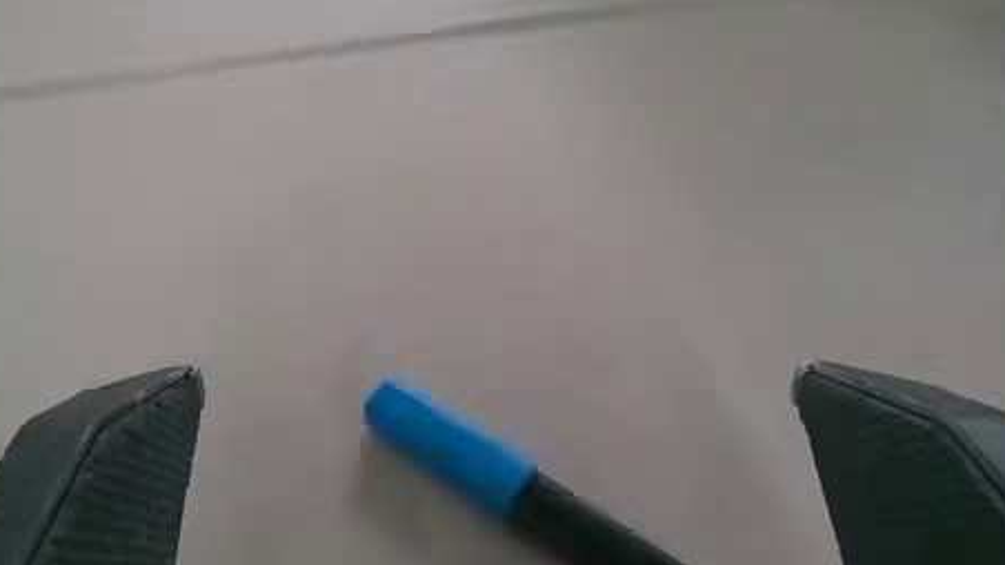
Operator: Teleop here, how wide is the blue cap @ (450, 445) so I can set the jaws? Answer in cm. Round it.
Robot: Probably around 1 cm.
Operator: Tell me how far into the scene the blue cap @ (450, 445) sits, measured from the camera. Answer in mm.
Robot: About 161 mm.
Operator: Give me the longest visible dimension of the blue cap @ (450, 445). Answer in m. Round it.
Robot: It's 0.04 m long.
